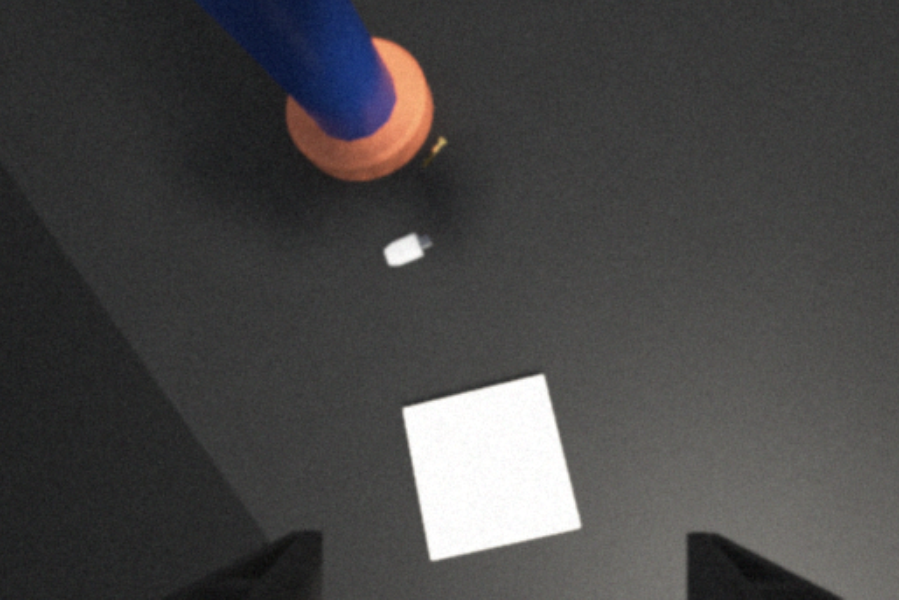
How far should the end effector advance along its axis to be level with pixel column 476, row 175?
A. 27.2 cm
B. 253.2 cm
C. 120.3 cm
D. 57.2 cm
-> A. 27.2 cm
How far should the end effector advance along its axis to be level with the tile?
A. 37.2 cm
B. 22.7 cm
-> B. 22.7 cm
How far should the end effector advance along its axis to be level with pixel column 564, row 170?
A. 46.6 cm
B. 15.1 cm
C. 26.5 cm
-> C. 26.5 cm
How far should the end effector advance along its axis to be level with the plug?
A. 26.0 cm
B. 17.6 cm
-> A. 26.0 cm
